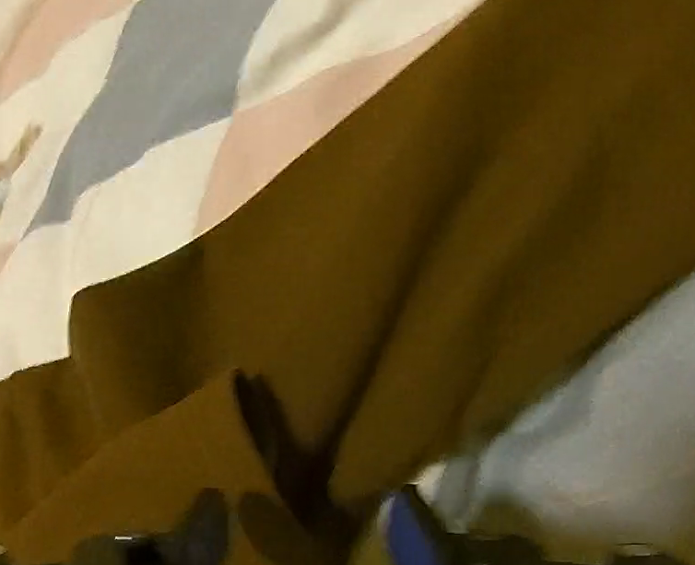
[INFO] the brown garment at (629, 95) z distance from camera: 18 centimetres
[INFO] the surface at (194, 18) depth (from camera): 30 centimetres
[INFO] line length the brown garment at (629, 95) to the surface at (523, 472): 11 centimetres
